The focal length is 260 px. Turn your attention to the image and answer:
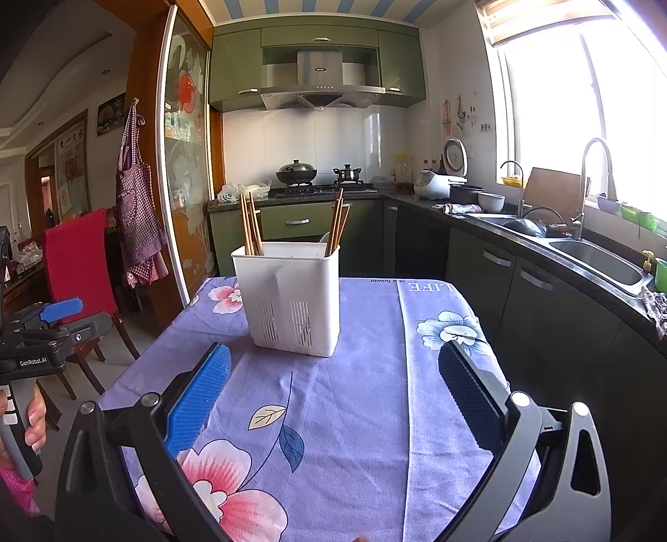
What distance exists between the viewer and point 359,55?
5.433 ft

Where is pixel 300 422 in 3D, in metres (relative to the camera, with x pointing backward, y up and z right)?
(-0.264, -0.171, -0.036)

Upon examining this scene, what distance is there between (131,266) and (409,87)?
2362mm

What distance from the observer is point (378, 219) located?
73.12 inches

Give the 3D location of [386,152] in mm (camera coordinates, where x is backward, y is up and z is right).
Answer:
(-2215, 1169, 520)

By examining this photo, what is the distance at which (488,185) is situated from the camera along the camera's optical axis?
1.353 meters

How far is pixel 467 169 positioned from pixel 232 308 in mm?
1737

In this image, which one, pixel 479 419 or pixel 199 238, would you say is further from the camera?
pixel 199 238

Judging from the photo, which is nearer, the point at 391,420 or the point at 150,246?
the point at 391,420

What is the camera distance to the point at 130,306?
189.8 cm

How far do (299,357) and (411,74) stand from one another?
228.5 centimetres

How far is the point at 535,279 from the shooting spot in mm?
547

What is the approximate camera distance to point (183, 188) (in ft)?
4.276

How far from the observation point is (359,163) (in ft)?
7.302

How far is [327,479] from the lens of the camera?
19.4 cm

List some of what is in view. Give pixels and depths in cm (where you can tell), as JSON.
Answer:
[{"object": "sink", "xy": [596, 261]}, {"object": "wok", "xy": [297, 172], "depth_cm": 180.8}, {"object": "red chair", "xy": [77, 259]}]

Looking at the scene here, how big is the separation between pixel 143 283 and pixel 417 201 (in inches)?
67.21

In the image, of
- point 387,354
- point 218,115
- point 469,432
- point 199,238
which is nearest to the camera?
point 469,432
